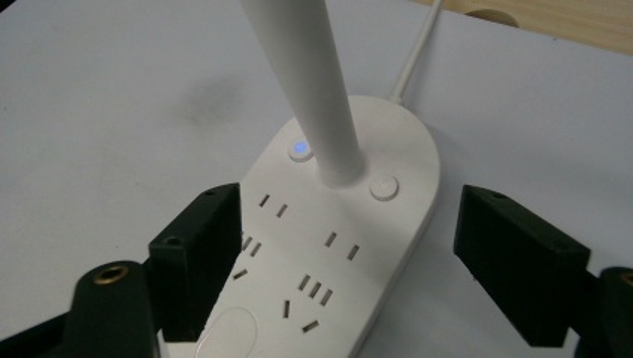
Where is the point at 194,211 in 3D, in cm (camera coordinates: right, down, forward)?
(-3.0, 0.8, 8.1)

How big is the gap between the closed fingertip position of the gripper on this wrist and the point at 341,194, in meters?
0.05

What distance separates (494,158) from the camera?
185mm

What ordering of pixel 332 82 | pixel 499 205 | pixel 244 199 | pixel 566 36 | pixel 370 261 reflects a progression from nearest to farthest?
pixel 499 205 → pixel 332 82 → pixel 370 261 → pixel 244 199 → pixel 566 36

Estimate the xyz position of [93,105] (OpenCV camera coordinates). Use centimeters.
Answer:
(-20.9, -6.9, 30.3)

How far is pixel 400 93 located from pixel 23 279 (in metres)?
0.30

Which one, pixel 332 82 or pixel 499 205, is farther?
pixel 332 82

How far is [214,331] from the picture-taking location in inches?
6.00

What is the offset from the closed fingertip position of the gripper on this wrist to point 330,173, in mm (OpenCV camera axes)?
(-2, -9, 47)

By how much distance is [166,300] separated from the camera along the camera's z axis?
68 millimetres

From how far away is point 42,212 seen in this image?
258 millimetres

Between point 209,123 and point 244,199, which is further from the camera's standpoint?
point 209,123

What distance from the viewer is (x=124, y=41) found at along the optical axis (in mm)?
336

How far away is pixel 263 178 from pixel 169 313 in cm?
11.8

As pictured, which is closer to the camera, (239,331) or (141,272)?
(141,272)

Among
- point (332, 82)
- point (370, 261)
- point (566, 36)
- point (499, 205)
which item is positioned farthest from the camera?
point (566, 36)

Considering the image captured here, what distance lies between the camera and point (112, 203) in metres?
0.24

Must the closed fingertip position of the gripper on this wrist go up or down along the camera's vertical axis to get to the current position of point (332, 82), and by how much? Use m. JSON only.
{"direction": "up", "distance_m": 0.039}

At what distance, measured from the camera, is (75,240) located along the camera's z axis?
23.7cm

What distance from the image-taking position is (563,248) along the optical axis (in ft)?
0.22

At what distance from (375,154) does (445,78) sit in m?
0.09

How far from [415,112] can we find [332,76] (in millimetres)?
120

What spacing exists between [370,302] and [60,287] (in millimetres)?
218

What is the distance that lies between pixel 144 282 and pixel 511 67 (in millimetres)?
234

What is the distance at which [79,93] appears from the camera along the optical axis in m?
0.32

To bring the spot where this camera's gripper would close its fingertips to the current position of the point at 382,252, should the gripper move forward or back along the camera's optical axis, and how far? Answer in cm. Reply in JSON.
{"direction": "forward", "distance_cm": 3.6}

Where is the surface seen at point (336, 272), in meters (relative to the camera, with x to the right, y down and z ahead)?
(0.010, 0.043, 0.150)
